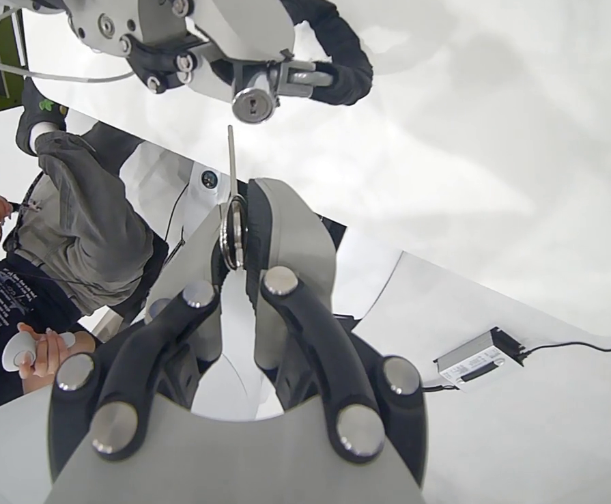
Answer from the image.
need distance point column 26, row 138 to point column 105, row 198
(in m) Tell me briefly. Approximately 0.355 m.
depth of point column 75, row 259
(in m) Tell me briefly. Roughly 0.726 m from the viewpoint.
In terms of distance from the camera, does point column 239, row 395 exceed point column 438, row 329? No
